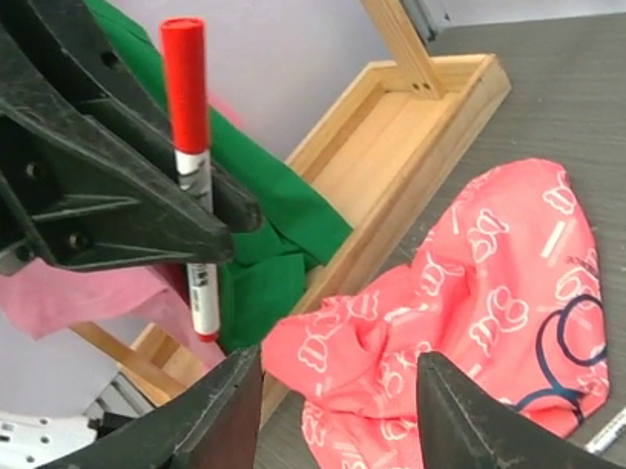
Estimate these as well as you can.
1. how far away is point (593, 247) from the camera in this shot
0.518 metres
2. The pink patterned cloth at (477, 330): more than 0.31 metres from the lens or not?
yep
